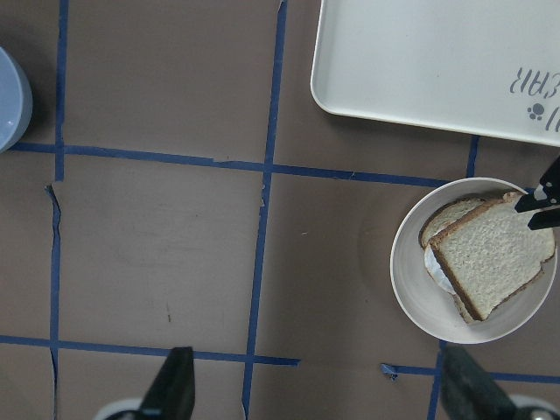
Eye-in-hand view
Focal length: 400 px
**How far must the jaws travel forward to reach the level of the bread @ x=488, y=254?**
roughly 29.8 cm

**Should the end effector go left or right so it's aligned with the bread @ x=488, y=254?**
right

